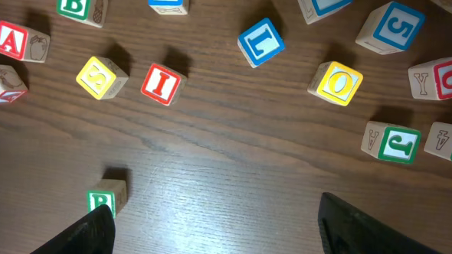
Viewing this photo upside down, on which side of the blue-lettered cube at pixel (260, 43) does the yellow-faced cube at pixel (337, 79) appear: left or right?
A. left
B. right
A
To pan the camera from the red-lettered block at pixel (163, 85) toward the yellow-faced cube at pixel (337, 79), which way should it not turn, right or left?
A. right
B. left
B
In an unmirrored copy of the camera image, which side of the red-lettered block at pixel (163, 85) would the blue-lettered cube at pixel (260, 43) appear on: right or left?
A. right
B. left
A
